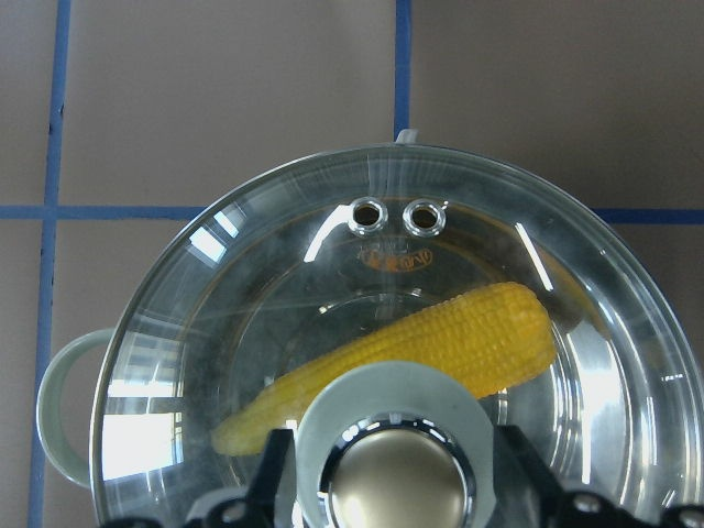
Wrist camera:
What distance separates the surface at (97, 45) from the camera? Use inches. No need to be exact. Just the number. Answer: 14
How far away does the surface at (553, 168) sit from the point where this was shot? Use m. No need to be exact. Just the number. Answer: 0.34
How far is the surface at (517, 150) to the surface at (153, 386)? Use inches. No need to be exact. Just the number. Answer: 10
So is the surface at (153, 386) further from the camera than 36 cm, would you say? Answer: No.
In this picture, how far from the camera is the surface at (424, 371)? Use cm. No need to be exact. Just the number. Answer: 16
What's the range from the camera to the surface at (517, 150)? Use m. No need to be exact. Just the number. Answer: 0.34
